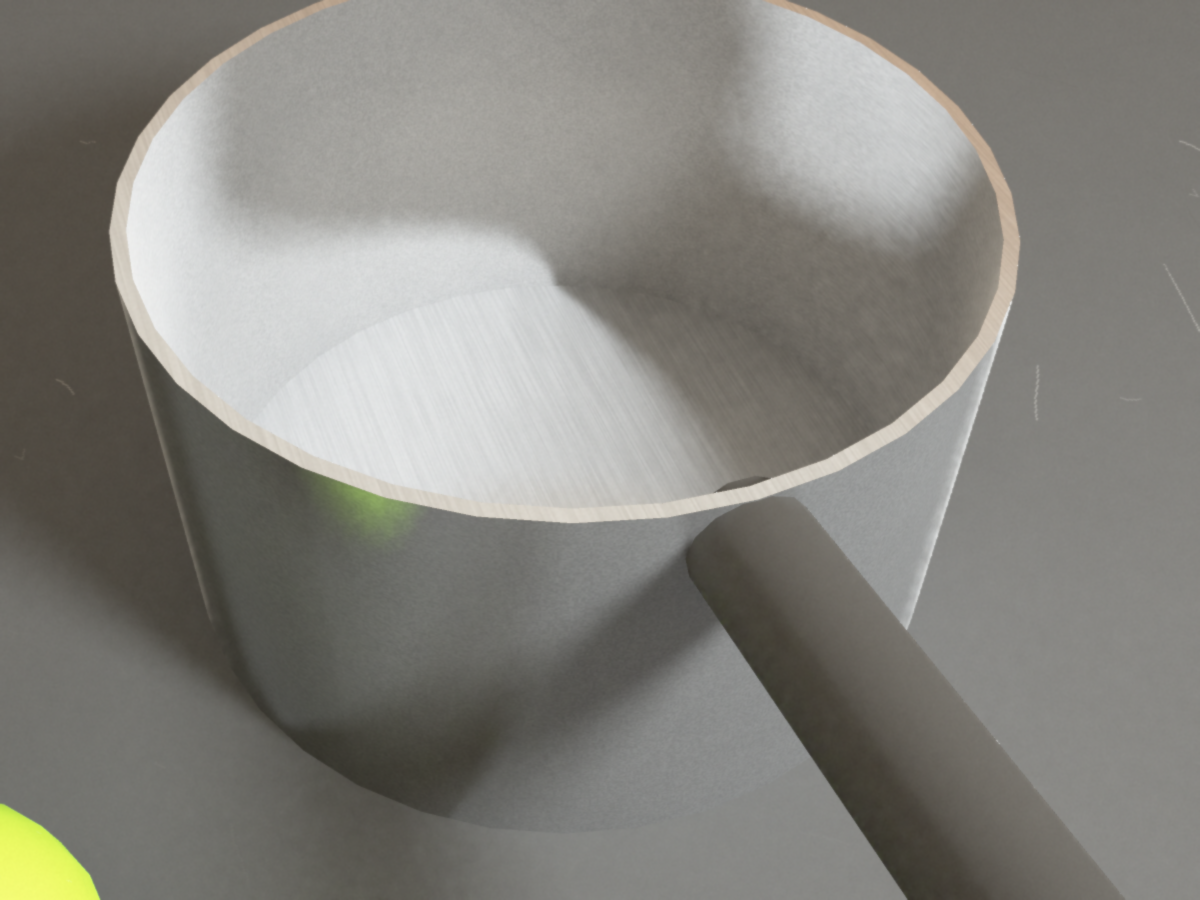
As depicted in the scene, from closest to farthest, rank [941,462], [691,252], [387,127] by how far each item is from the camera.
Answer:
1. [941,462]
2. [387,127]
3. [691,252]

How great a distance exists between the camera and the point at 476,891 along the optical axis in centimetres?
30.9

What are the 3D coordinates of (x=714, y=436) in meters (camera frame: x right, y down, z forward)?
(0.028, -0.003, 0.391)

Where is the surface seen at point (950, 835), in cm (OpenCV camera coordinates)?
(4.3, 4.8, 20.0)

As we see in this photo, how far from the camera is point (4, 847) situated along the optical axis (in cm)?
25.3

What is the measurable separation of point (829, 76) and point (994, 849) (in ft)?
0.681

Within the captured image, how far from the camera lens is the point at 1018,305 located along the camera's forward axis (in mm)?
434

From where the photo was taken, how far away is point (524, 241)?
1.368 feet

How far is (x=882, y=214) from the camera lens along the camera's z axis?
1.188 feet

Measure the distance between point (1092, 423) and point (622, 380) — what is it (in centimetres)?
11.8

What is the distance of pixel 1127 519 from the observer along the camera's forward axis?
1.251 feet

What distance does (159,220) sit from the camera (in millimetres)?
321

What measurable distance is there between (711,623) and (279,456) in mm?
77

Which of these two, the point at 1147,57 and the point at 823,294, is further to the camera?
the point at 1147,57

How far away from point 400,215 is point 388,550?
15.7 cm

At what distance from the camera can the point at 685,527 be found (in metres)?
0.253

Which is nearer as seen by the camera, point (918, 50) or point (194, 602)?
point (194, 602)
